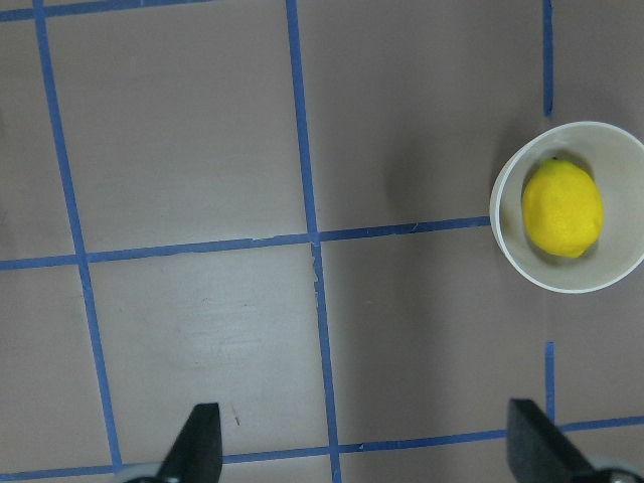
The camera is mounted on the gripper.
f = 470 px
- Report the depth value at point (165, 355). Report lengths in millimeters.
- Approximately 496 mm.
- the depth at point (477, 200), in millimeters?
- Approximately 474 mm.
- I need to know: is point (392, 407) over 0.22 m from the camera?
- Yep.
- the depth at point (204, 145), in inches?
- Approximately 18.2 in.
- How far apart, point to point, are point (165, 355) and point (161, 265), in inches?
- Approximately 3.9 in.
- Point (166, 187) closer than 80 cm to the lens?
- Yep.
